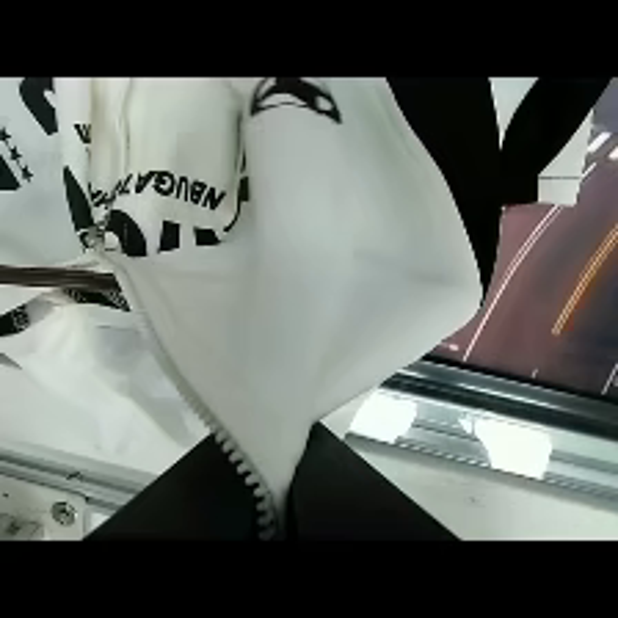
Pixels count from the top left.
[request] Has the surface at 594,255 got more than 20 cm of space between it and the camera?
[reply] Yes
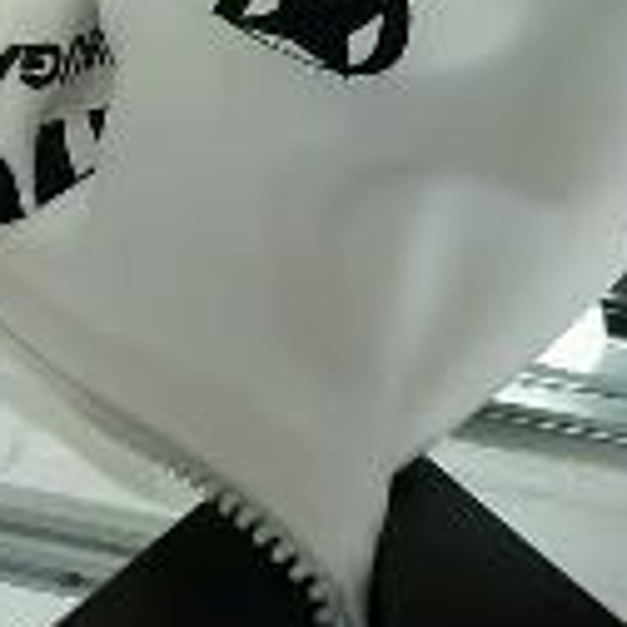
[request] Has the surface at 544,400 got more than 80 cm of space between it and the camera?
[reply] No
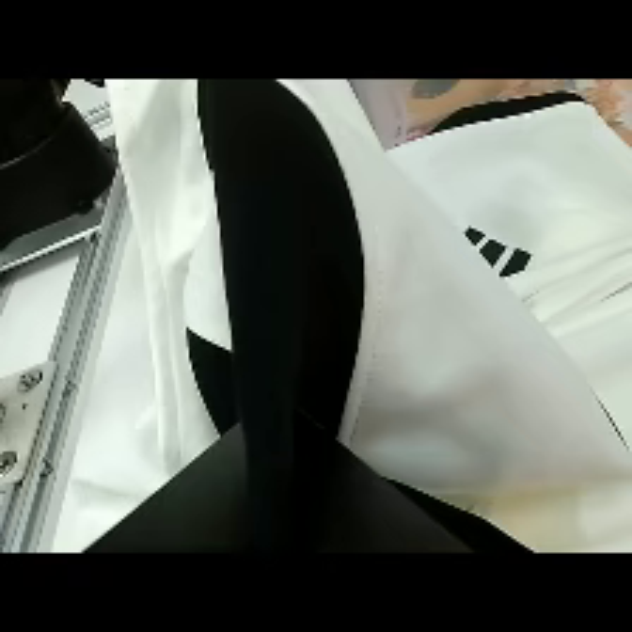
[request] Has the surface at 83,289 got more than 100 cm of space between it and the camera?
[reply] No
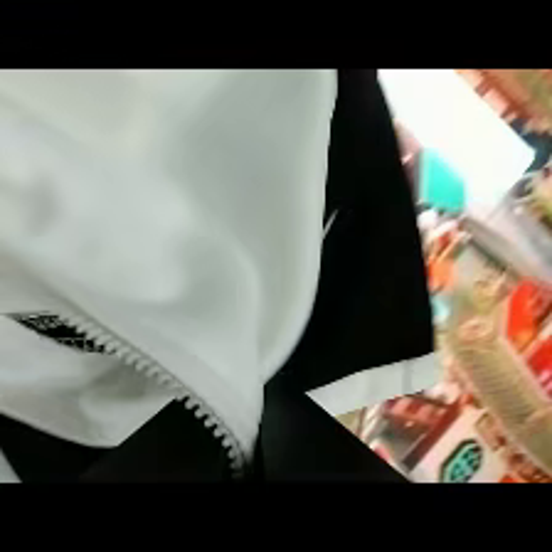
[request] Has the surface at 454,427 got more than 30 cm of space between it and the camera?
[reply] No
